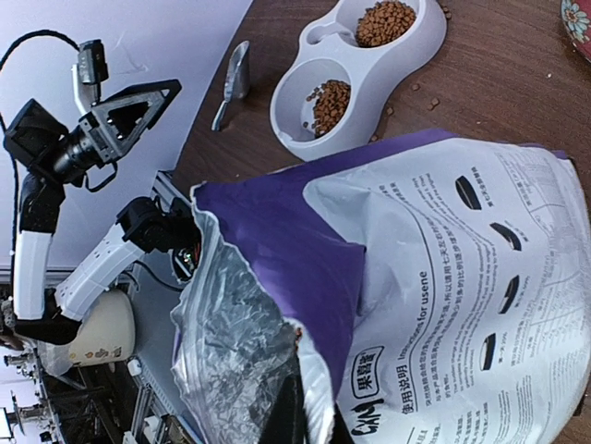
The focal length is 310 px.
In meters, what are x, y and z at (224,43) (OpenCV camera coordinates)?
(-0.164, -0.385, 0.596)

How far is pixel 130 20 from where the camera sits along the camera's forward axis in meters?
0.46

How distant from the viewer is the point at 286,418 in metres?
0.06

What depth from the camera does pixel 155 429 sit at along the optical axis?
64.5 centimetres

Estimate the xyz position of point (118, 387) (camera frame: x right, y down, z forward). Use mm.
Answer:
(-2005, 1847, 2723)

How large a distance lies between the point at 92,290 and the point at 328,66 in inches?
20.48

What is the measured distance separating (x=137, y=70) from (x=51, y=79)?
17.8 centimetres

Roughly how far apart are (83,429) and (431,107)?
13.401ft

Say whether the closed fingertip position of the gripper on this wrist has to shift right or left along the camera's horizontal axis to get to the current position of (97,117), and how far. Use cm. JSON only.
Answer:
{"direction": "left", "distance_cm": 21.8}

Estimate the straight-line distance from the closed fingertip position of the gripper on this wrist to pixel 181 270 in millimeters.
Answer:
579

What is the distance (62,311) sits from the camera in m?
0.41

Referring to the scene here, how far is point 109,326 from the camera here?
2.149 ft

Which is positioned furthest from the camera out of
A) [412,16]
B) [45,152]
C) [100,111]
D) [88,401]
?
[88,401]

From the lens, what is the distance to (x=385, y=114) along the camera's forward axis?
0.38 metres

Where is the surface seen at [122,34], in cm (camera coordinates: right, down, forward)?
(-34.1, -35.5, 46.2)

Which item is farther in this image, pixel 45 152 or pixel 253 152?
pixel 253 152

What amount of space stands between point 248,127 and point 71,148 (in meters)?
0.30

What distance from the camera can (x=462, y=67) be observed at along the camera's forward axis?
12.66 inches

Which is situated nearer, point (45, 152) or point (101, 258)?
point (45, 152)

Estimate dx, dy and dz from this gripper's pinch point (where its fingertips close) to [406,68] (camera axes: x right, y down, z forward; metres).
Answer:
(0.134, -0.246, 0.259)

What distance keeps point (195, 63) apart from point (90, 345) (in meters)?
0.70

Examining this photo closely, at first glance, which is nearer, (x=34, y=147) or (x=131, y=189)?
(x=34, y=147)

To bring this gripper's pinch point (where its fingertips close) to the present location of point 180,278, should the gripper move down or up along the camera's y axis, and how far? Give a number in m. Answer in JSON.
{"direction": "down", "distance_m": 0.067}

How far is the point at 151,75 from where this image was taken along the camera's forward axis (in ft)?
1.80

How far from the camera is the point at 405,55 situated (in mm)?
333

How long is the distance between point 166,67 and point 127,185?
283 mm

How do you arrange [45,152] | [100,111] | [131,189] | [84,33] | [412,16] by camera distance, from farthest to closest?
[131,189] → [84,33] → [412,16] → [45,152] → [100,111]
